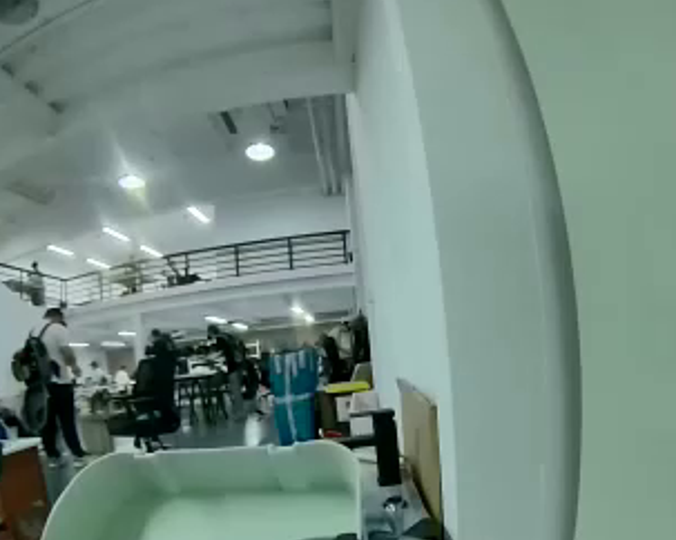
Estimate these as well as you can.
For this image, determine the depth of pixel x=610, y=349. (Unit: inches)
15 inches
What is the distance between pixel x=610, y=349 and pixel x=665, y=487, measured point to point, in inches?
8 inches
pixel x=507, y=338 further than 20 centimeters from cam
yes
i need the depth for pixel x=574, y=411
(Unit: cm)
42 centimeters
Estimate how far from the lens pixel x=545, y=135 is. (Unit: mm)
535 millimeters
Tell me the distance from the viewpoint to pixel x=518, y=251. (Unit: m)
0.49 meters
